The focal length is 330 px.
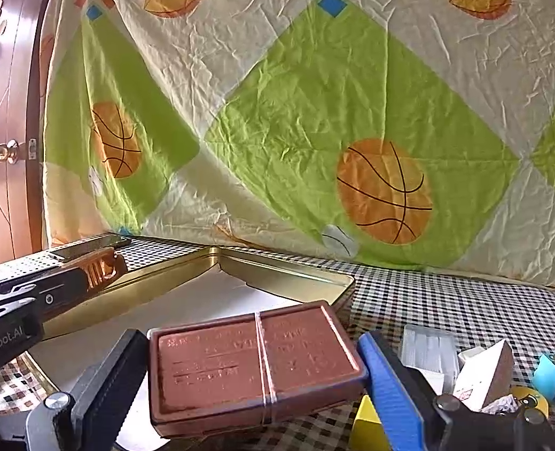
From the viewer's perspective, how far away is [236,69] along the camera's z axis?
51.0 centimetres

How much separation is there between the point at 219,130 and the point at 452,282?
0.463 meters

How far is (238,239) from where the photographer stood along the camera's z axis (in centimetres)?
59.8

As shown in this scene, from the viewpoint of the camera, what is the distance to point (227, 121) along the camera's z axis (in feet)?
1.750

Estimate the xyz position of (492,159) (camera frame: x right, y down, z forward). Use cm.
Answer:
(34.0, -10.8, 43.0)

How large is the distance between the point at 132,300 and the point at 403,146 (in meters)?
0.426

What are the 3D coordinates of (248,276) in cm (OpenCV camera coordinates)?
(-3.6, 6.5, 41.3)

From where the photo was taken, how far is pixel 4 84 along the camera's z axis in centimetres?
62.4

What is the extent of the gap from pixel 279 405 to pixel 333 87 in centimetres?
47.9

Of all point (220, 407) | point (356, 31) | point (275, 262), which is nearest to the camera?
point (220, 407)

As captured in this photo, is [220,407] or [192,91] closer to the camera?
[220,407]

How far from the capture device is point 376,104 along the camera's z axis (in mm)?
465

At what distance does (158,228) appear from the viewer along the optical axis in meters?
0.609

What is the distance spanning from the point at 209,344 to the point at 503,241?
20.42 inches

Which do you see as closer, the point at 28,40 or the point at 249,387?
the point at 249,387

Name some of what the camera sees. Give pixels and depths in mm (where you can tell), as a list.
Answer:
- clear box (429, 349)
- white pyramid (488, 370): 173 mm
- flat brown case (256, 367): 102 mm
- yellow block (370, 424): 162 mm

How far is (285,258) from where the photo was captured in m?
0.556

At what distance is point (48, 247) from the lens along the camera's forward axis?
0.668 metres
